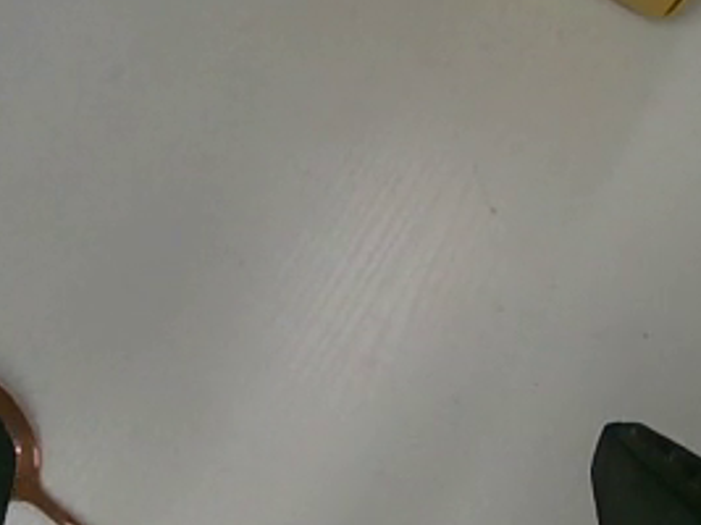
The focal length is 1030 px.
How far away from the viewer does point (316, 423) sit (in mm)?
338

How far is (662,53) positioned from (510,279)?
0.11 metres

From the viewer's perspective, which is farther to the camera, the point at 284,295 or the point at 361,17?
the point at 361,17

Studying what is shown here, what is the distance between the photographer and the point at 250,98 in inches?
14.42

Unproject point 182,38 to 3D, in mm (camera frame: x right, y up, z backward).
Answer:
(-60, 79, -370)

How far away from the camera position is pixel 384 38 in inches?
14.88

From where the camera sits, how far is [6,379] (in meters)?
0.33

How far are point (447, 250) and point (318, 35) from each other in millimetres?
91

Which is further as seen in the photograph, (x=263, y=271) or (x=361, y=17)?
(x=361, y=17)

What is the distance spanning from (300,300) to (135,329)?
0.06 metres

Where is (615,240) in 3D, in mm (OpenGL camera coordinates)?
(94, 8, -366)

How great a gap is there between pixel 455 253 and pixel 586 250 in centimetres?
4.7

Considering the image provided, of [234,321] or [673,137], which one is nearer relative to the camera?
[234,321]

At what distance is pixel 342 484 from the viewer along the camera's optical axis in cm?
33.3

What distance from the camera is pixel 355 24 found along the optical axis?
0.38m

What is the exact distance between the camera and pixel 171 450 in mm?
331

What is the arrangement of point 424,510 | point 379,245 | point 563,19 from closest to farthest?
point 424,510 < point 379,245 < point 563,19

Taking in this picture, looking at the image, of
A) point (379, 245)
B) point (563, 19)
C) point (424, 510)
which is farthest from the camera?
point (563, 19)

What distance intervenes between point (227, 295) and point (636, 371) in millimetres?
143

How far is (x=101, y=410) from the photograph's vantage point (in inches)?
13.06

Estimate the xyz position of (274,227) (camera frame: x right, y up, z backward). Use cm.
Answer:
(-2.6, 1.2, -35.5)

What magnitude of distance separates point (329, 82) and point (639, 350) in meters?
0.14

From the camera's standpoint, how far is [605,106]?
0.38 meters
